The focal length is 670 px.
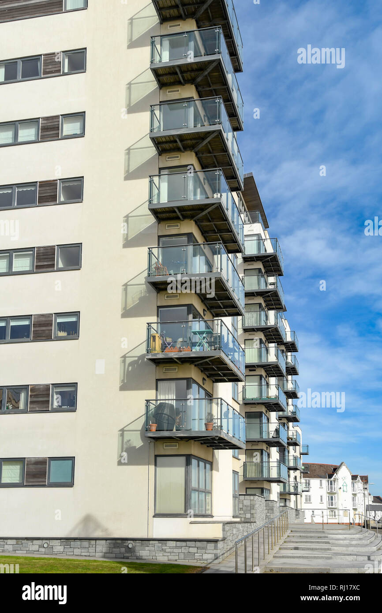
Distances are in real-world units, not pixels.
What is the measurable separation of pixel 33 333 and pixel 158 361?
5159 millimetres

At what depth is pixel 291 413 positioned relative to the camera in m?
54.8

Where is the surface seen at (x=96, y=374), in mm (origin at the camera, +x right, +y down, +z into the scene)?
(-3344, 2409, 23609)

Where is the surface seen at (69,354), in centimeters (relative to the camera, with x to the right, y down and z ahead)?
(-440, 173, 2409)

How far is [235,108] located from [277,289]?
16.0m

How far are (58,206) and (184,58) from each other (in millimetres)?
7173

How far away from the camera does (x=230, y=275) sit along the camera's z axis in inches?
1000

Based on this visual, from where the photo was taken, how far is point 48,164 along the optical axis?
2603 cm

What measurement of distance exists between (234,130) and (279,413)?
28.2 meters

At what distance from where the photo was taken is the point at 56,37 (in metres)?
26.9

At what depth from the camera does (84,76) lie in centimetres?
2645

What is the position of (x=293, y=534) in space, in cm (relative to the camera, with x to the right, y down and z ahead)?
(483, 1081, 3162)

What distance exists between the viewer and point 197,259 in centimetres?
2323

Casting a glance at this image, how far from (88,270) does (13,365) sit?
175 inches

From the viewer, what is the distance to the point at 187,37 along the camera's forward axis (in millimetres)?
24375

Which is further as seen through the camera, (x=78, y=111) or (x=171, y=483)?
(x=78, y=111)

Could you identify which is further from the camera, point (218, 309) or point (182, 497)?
point (218, 309)

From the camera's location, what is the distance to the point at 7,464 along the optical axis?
78.4 feet

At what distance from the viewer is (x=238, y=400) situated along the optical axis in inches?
1534

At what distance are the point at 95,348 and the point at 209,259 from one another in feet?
17.0

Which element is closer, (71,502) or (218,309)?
(71,502)
